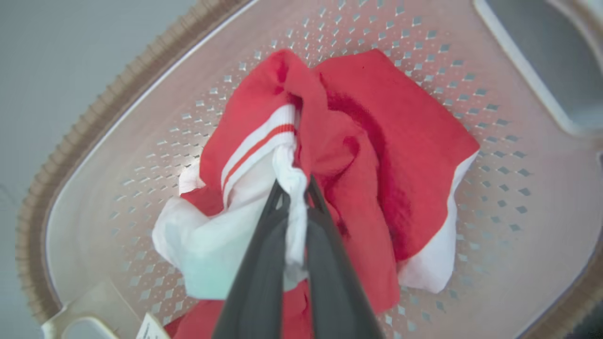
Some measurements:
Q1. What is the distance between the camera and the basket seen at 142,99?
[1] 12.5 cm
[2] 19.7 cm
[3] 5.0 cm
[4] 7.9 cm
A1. [1] 12.5 cm

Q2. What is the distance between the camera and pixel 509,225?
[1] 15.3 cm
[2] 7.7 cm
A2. [1] 15.3 cm

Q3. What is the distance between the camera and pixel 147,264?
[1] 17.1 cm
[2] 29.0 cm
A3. [1] 17.1 cm

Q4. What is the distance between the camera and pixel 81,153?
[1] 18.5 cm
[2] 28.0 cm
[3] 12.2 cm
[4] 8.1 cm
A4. [3] 12.2 cm

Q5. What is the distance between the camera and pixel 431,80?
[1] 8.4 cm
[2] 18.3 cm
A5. [2] 18.3 cm

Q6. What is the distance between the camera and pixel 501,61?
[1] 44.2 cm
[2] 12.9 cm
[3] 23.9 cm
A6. [2] 12.9 cm

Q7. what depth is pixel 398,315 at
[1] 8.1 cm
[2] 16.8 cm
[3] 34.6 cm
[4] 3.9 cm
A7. [2] 16.8 cm

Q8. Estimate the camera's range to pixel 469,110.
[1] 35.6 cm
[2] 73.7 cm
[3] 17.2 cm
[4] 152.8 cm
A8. [3] 17.2 cm

